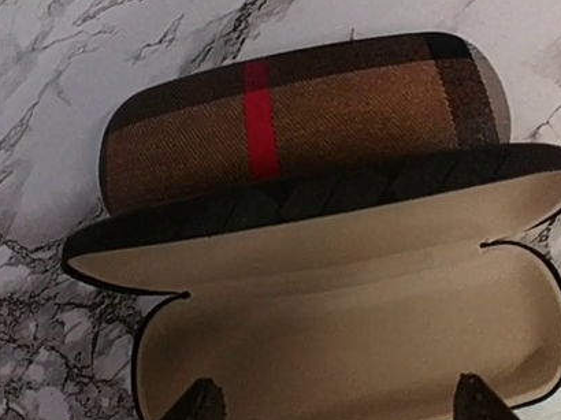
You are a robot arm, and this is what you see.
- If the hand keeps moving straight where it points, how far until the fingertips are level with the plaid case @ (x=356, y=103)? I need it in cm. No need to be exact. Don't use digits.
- nine centimetres
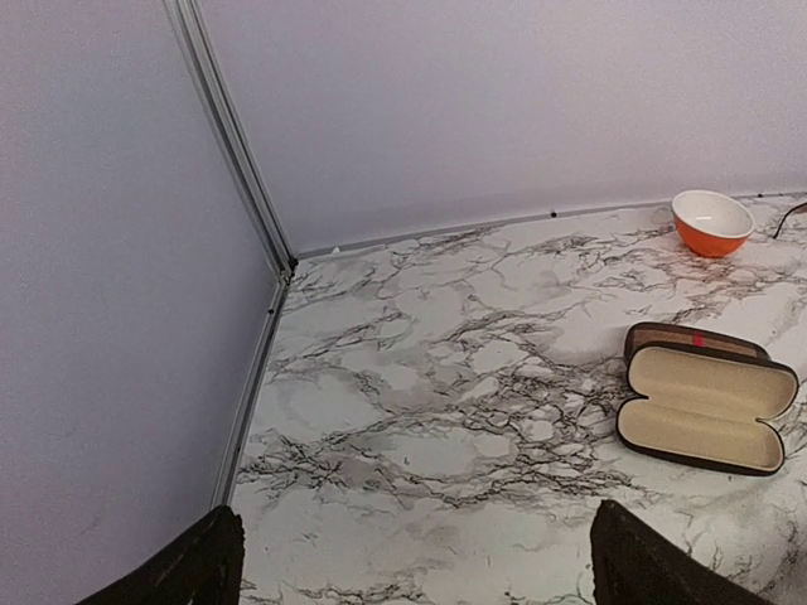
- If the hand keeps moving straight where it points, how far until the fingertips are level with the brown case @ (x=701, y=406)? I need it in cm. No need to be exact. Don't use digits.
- eighteen centimetres
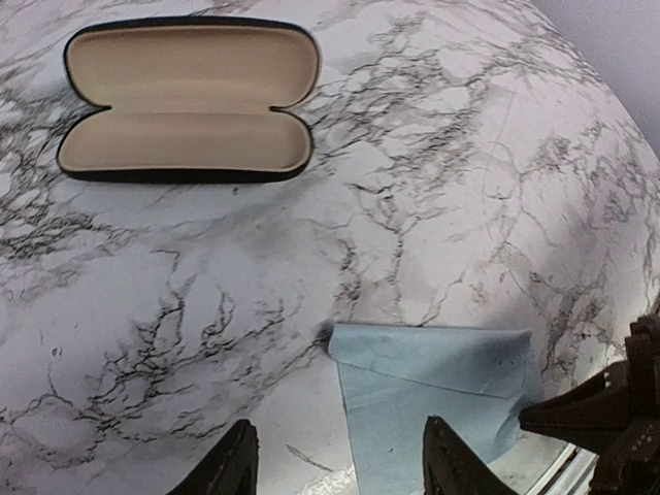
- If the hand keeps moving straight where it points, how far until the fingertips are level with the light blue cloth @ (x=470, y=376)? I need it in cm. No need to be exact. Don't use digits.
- nine centimetres
